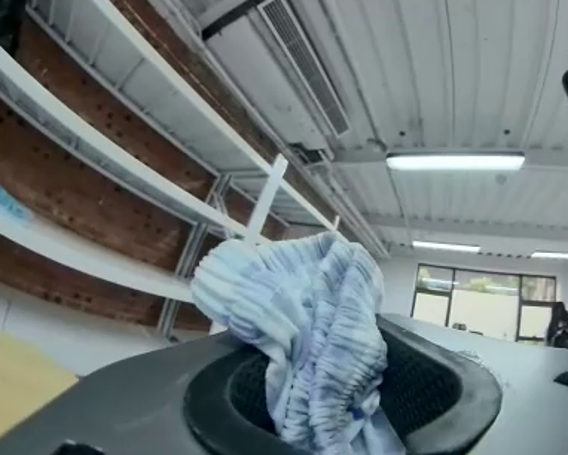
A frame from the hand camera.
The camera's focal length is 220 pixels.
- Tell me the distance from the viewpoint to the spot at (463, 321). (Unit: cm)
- 391.4 cm
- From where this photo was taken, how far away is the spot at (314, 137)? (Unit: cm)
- 201.1 cm
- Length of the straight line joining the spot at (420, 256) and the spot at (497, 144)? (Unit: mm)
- 4093 mm
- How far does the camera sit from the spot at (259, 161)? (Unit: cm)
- 135.2 cm
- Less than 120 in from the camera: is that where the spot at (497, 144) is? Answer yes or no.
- Yes
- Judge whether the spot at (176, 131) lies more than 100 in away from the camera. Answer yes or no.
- No
